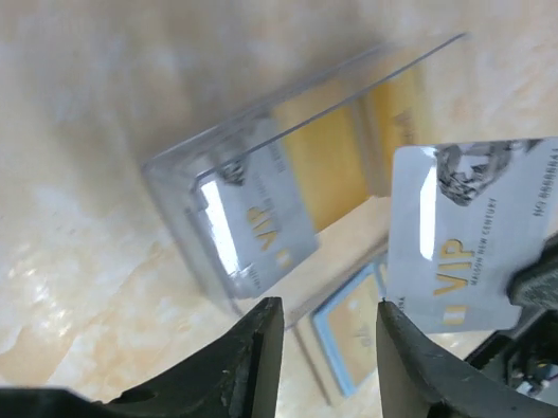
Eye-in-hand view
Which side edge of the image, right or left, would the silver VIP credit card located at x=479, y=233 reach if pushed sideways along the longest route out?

left

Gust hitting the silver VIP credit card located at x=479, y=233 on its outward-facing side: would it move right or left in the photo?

left

